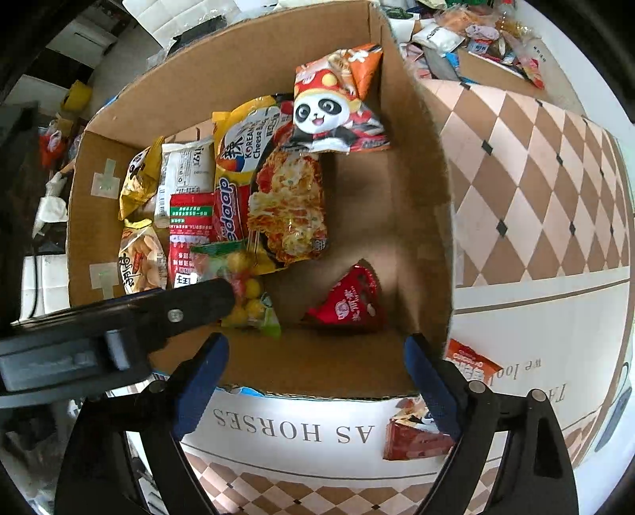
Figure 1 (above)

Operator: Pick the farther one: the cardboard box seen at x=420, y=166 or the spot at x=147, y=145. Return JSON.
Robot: {"result": "spot at x=147, y=145"}
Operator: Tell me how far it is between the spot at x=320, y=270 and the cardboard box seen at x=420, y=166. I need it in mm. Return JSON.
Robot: {"result_mm": 133}
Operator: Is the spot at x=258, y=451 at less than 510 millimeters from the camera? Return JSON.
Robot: {"result": true}
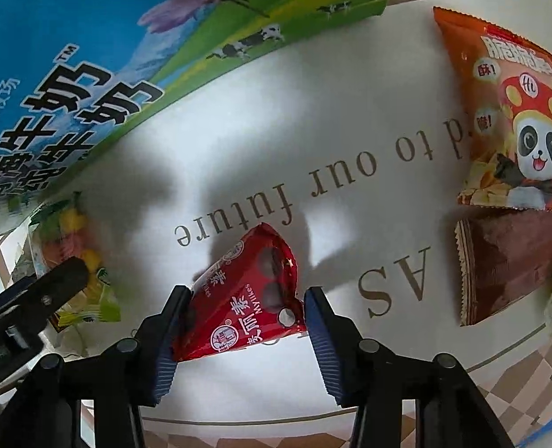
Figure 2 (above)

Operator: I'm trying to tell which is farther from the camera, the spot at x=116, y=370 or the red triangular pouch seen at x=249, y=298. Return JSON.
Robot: {"result": "red triangular pouch seen at x=249, y=298"}
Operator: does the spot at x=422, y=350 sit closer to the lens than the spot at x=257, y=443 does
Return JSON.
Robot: {"result": true}
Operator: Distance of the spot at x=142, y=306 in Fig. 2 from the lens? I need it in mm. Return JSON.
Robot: {"result_mm": 168}
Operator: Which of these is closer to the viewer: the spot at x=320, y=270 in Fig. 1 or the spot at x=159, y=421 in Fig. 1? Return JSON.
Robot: {"result": "spot at x=159, y=421 in Fig. 1"}
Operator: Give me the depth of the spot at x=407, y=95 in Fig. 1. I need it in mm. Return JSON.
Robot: {"result_mm": 113}
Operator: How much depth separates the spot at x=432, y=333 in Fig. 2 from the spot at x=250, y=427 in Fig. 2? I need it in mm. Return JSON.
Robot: {"result_mm": 40}
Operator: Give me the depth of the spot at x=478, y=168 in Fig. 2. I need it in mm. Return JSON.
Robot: {"result_mm": 113}
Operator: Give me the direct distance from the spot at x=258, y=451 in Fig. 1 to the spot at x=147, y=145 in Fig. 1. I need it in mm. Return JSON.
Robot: {"result_mm": 474}
